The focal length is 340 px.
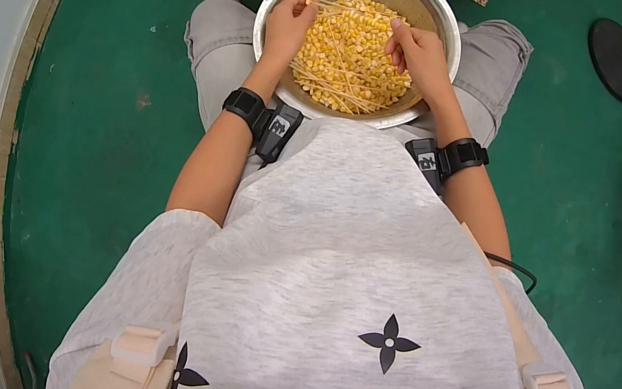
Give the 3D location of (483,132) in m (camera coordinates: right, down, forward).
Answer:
(0.253, -0.089, 0.453)

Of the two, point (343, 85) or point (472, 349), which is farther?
point (343, 85)

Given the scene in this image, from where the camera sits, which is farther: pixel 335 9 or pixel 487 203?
pixel 335 9

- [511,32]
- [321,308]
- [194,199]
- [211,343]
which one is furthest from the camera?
[511,32]

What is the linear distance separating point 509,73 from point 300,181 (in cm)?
40.7

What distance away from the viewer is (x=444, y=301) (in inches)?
7.88

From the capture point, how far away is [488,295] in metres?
0.198

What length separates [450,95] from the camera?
38.0 cm

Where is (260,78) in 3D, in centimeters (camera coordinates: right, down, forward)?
(-6.5, -14.4, 40.8)

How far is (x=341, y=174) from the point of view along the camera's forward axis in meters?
0.352

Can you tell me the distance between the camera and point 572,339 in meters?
1.016

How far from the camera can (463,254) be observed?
24.2cm

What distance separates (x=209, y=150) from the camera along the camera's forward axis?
363mm

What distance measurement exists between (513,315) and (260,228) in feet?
0.723

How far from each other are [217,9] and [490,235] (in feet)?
1.878

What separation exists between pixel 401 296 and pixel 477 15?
1.195m

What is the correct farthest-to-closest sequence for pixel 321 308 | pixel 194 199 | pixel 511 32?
pixel 511 32 → pixel 194 199 → pixel 321 308

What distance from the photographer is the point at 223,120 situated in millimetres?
380

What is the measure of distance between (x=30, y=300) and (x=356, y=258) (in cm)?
161.9

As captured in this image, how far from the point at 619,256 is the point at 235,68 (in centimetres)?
156.0

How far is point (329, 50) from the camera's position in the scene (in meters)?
0.525

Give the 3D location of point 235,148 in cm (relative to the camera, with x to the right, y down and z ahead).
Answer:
(-8.5, -5.1, 37.9)
